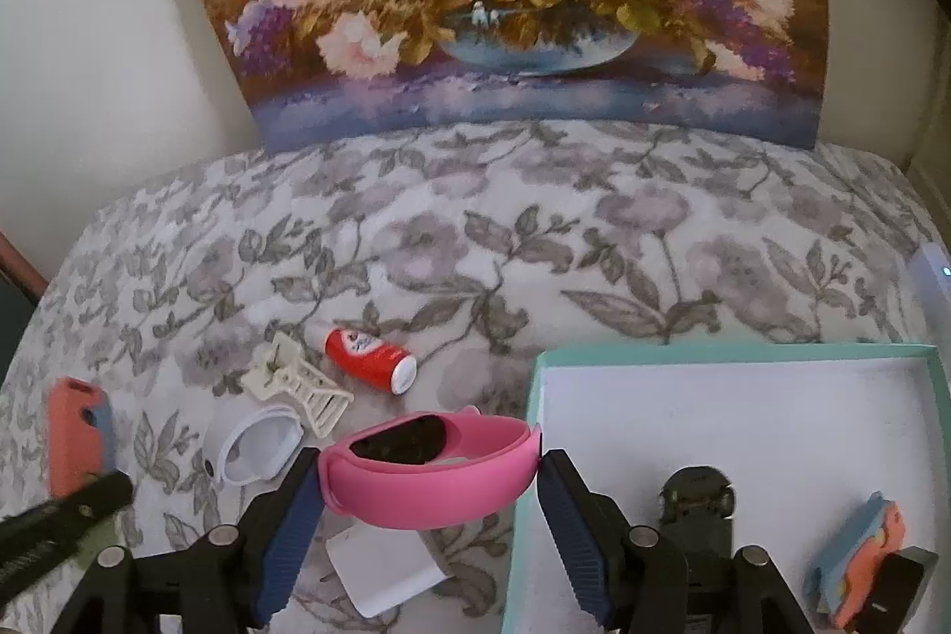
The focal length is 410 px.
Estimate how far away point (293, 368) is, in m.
0.203
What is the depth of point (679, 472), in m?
0.144
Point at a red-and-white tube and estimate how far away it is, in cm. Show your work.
Position in the image: (371, 358)
Edge pixels: (352, 375), (368, 334)
Apparent size = √((368 - 352)² + (375 - 334)²) = 44 px
Actual size ≈ 2.5 cm
Depth = focal length · actual size / apparent size = 410 · 2.5 / 44 = 23.3 cm
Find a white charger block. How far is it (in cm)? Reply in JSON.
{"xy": [384, 566], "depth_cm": 15.6}
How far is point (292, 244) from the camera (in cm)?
31.8
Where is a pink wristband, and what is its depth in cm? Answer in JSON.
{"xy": [431, 476], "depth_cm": 9.4}
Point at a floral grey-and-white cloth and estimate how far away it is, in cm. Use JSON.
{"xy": [554, 249], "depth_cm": 24.7}
